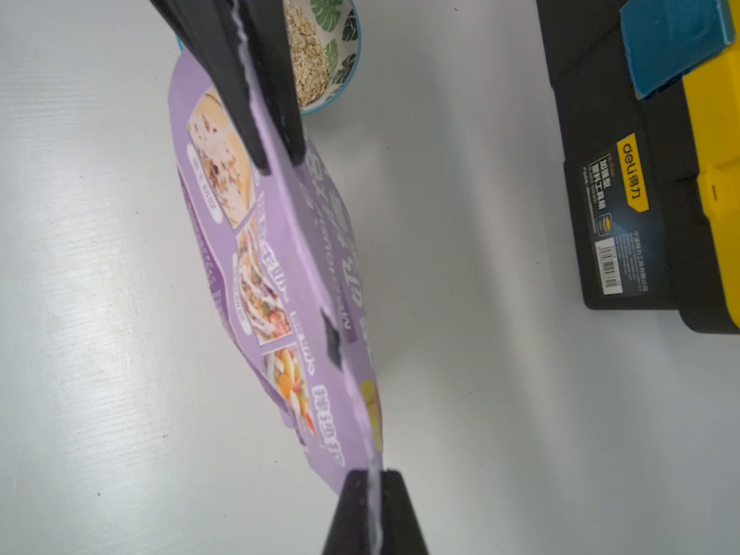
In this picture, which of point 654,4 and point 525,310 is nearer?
point 654,4

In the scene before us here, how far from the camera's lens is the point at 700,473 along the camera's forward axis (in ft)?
1.179

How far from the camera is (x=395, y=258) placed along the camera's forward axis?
318mm

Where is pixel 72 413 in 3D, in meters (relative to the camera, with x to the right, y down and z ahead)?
(-0.198, 0.084, 0.260)

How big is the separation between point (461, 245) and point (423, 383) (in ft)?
0.371

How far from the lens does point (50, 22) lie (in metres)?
0.280

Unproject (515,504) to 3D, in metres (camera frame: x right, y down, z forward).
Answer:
(0.119, 0.172, 0.318)

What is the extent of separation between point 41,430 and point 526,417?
35.5 cm

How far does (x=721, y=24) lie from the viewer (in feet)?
0.682

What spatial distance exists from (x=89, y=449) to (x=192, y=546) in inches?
3.65

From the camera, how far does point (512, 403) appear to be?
1.072 ft

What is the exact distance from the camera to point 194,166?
139 millimetres

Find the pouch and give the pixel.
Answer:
[271,264]

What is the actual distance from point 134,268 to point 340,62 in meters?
0.202

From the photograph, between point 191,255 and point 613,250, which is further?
point 613,250

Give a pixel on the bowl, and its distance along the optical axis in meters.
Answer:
[337, 9], 0.275 meters

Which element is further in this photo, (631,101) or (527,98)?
(527,98)

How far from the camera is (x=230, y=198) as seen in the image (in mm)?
126

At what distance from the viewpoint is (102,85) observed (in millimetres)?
284
